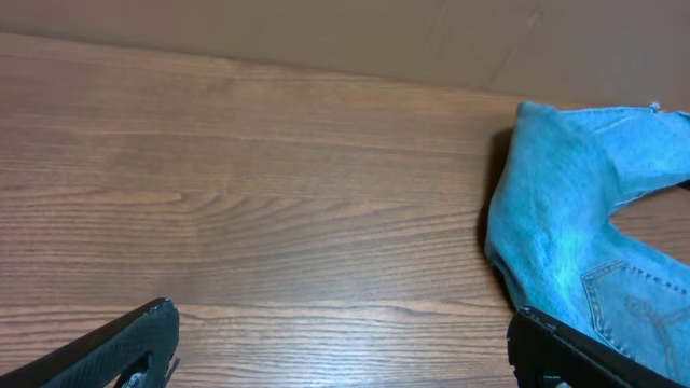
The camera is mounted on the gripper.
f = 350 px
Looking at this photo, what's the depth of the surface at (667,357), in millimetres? 350 millimetres
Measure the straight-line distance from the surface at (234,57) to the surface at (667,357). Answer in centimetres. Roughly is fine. 64 centimetres
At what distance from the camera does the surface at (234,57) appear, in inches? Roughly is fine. 21 inches
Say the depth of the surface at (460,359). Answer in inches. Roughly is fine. 13 inches
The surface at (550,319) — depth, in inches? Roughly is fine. 3 inches
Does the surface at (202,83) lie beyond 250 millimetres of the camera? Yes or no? Yes
